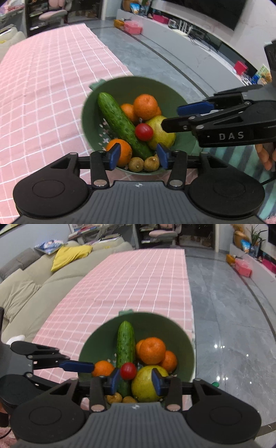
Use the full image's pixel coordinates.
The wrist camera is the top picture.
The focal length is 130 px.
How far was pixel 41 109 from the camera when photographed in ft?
0.822

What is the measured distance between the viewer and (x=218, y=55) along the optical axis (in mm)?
1154

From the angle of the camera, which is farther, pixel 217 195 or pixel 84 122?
pixel 84 122

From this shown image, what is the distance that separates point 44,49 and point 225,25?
5.305 ft

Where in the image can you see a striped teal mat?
(241,159)

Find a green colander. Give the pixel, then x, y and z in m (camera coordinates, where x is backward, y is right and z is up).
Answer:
(155, 86), at (-0.268, 0.036, 0.060)

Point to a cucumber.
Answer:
(118, 120)

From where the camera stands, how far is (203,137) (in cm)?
9.8

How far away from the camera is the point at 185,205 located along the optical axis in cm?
4.0

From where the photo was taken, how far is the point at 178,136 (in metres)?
0.242

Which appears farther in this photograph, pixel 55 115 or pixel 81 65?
pixel 81 65

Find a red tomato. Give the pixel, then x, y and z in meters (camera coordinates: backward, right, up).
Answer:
[144, 131], at (-0.205, 0.009, -0.028)

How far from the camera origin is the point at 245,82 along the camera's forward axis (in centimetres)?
86.4

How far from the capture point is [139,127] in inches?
8.14

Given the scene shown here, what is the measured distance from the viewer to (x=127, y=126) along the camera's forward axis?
0.216 metres

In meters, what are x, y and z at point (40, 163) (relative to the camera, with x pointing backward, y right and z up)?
(-0.181, -0.192, -0.096)

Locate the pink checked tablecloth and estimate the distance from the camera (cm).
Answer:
(43, 86), 29.4 cm

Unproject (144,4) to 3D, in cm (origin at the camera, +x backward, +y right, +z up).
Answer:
(-156.4, 9.7, 186.1)

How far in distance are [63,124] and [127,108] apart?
0.147 meters

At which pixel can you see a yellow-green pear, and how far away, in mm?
[161, 136], 213 mm

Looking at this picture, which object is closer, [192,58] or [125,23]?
[192,58]

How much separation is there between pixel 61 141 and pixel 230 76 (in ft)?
4.420

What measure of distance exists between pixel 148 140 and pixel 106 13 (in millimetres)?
3001
